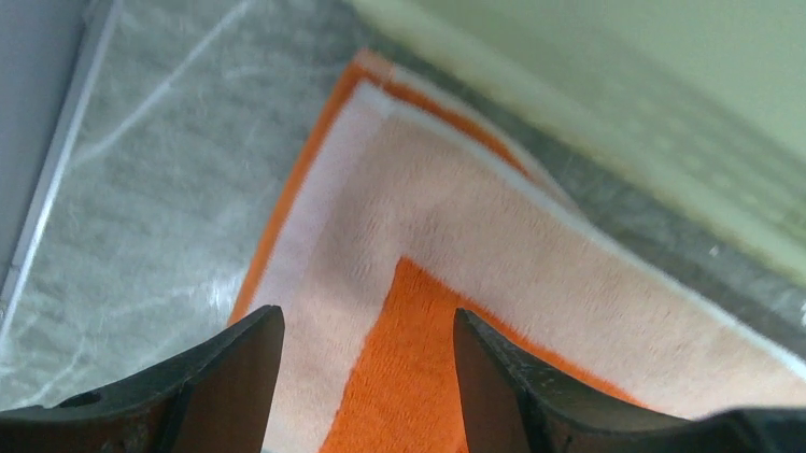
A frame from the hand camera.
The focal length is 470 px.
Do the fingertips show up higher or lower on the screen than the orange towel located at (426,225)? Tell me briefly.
In the 2D image, the fingertips appear lower than the orange towel located at (426,225).
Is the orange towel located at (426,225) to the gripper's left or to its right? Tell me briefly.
Confirmed: right.
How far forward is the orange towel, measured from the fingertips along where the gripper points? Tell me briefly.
46 mm in the pointing direction.
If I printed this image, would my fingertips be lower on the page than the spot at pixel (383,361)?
No.
